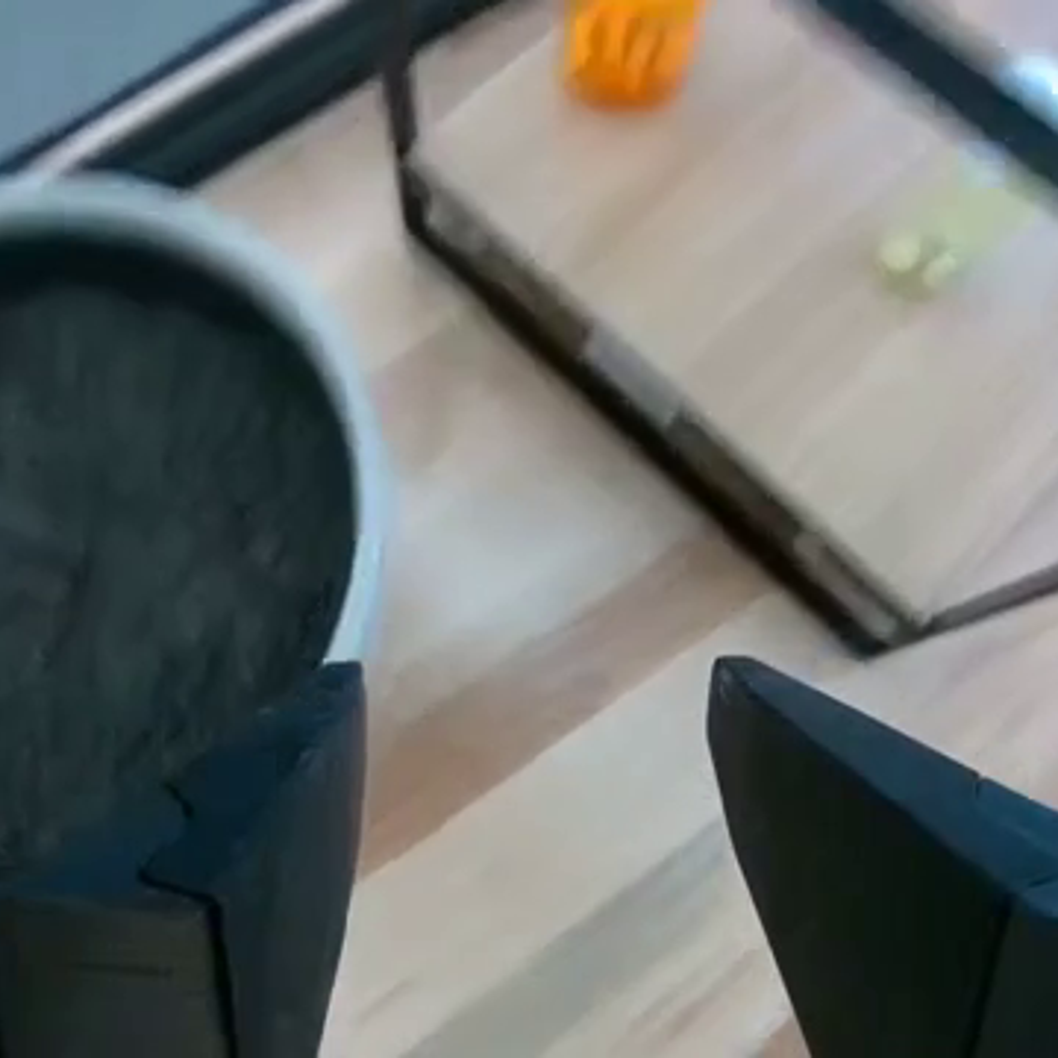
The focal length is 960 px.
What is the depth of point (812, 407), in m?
0.26
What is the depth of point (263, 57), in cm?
33.3
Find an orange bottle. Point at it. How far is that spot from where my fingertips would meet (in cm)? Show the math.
Where the fingertips would meet: pixel (538, 704), depth ≈ 11.0 cm
Orange bottle: pixel (612, 74), depth ≈ 27.6 cm
Ahead = object depth - fingertip depth = 27.6 - 11.0 = 16.6 cm
Right of the fingertips ≈ 3.7 cm
Down from the fingertips ≈ -15.4 cm
Distance = √(ahead² + right² + down²) = √(16.6² + 3.7² + (-15.4)²) = 22.9 cm
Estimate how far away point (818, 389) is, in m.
0.26
